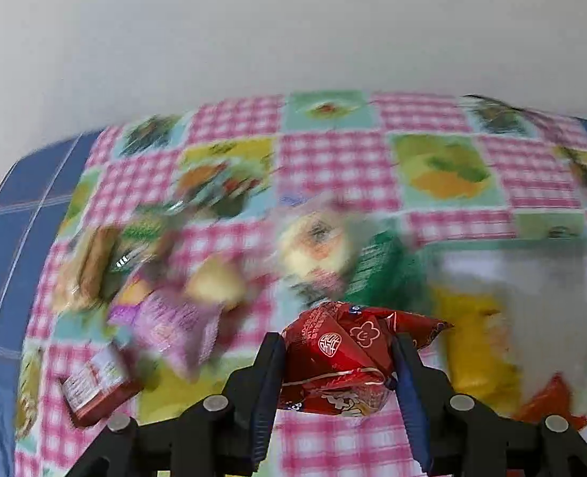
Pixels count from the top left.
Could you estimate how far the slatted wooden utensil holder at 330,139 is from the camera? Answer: can't see any slatted wooden utensil holder
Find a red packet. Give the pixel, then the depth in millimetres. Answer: 347,356, 95 millimeters
